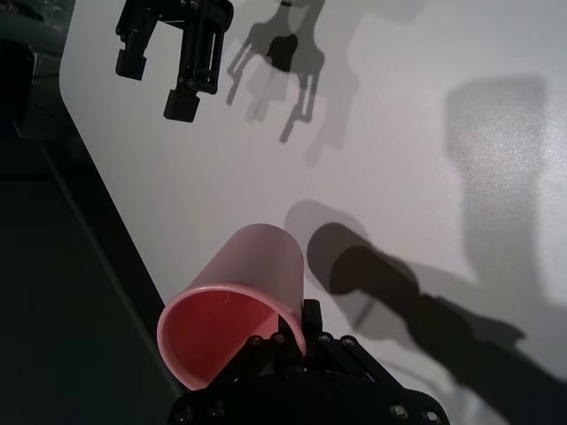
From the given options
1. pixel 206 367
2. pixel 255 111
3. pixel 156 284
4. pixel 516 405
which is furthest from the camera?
pixel 156 284

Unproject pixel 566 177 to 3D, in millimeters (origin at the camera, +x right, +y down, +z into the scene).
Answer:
(157, -19, 189)

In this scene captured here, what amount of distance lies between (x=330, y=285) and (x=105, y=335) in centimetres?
82.4

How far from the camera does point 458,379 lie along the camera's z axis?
0.757 feet

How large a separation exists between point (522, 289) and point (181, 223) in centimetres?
34.5

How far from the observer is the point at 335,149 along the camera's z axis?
281 millimetres

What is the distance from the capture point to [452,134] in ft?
0.736

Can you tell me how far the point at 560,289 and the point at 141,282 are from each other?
3.576 ft

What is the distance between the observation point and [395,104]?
0.247m

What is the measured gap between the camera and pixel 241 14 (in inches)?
13.23

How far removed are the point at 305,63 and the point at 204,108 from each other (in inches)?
5.40

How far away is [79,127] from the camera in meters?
0.594

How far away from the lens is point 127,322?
3.133ft

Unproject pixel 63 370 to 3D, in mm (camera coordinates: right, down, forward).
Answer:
(-494, 361, 782)

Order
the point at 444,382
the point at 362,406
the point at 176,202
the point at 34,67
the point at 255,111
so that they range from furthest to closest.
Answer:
the point at 34,67, the point at 176,202, the point at 255,111, the point at 444,382, the point at 362,406

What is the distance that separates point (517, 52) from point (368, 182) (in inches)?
4.67

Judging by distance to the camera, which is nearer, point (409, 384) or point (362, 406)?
point (362, 406)

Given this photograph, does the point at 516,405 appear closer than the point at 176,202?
Yes

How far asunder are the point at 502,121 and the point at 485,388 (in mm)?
168

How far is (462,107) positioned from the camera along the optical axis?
0.720 ft

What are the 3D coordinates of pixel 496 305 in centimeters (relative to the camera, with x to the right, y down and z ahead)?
(13.4, 5.8, 21.4)

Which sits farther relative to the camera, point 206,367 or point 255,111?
point 255,111

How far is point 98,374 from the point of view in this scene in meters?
0.810
